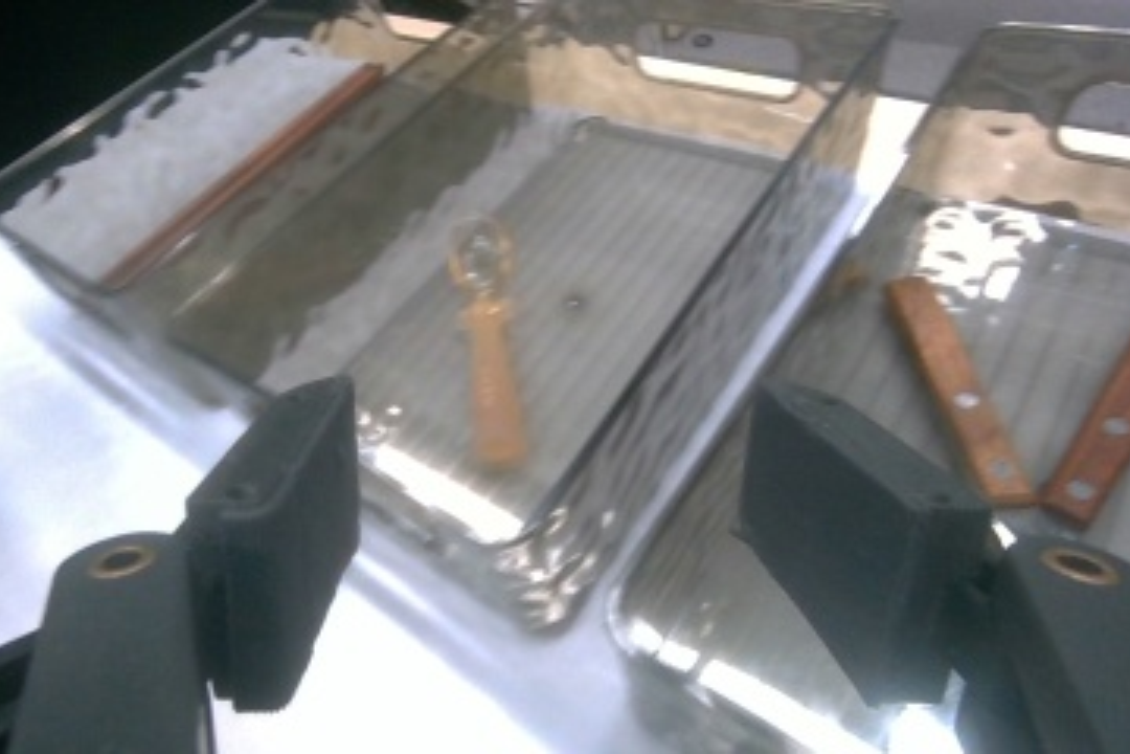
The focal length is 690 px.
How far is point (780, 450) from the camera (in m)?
0.089
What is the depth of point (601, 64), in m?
0.361
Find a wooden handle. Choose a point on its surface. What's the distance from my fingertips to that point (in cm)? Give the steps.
Where the fingertips would meet: at (542, 417), depth ≈ 11.2 cm
Wooden handle: at (927, 322), depth ≈ 24.7 cm
Ahead = object depth - fingertip depth = 24.7 - 11.2 = 13.5 cm
Right of the fingertips ≈ 15.1 cm
Down from the fingertips ≈ -2.7 cm
Straight-line distance = sqrt(ahead^2 + right^2 + down^2) = sqrt(13.5^2 + 15.1^2 + (-2.7)^2) = 20.4 cm
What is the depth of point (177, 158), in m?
0.404
